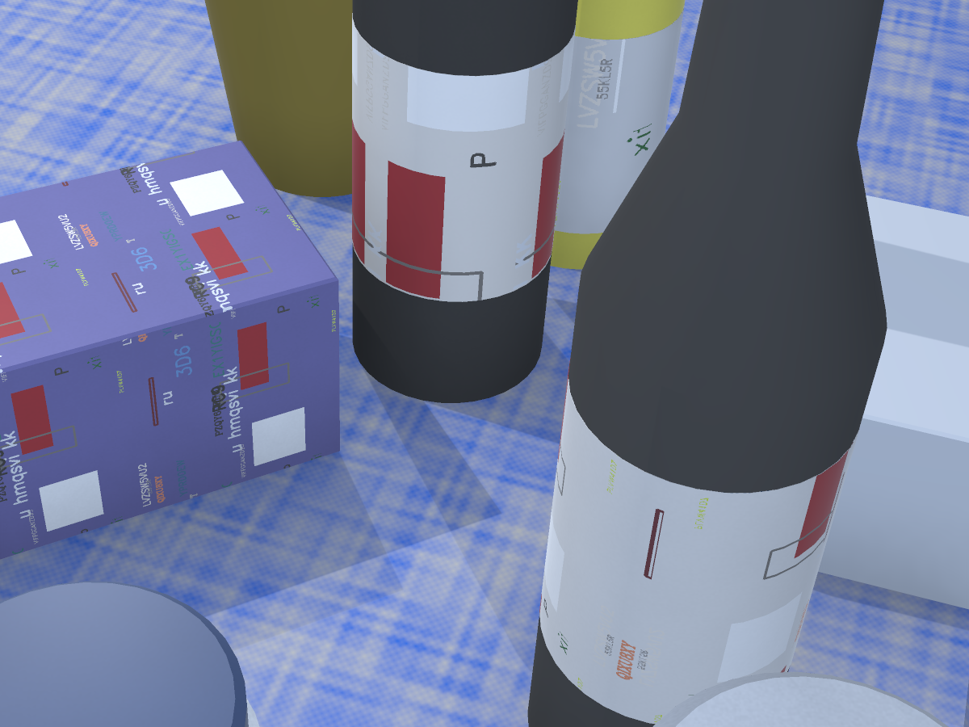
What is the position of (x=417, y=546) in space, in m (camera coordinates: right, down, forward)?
(-0.018, 0.050, 0.448)

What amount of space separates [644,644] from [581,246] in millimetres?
217

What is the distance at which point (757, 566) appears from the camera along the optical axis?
0.33m

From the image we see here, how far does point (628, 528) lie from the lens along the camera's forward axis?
1.064 feet

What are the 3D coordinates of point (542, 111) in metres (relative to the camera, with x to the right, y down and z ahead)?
(0.015, -0.067, 0.432)

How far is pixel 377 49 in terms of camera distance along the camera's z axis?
0.42 meters

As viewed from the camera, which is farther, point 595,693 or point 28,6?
point 28,6

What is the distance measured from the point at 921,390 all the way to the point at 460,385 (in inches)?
5.45

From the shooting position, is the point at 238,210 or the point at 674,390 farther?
the point at 238,210

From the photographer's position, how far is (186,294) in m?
0.42

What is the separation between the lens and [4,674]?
0.29 meters

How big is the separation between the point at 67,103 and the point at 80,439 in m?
0.22

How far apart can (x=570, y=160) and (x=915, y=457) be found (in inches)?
6.21

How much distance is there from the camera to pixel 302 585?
1.428 ft

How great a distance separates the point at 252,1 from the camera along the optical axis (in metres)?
0.51

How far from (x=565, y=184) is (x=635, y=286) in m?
0.23

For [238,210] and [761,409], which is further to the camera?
[238,210]

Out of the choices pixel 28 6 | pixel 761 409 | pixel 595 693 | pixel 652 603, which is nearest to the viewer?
pixel 761 409

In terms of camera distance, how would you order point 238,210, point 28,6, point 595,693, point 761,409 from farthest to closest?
point 28,6 → point 238,210 → point 595,693 → point 761,409

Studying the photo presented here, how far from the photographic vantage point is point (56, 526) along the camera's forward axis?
1.434ft

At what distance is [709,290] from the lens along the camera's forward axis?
28.8 centimetres

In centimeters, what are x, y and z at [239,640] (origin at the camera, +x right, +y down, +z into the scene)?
(-6.3, 7.2, 42.0)

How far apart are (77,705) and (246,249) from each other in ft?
0.58
